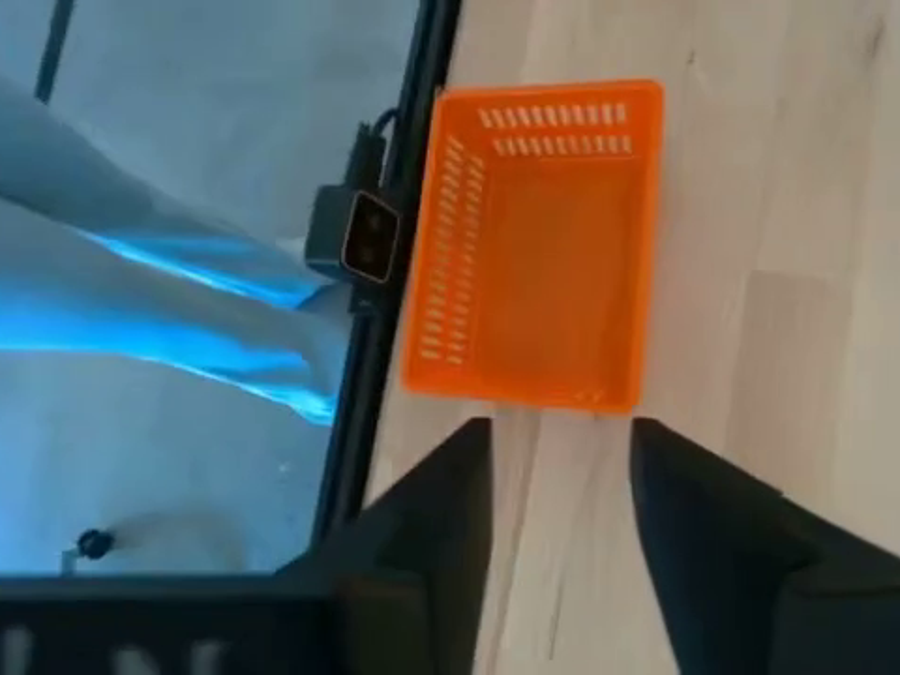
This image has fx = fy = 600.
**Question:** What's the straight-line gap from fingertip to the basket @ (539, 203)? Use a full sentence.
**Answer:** The distance separating the basket @ (539, 203) from the fingertips is 25cm.

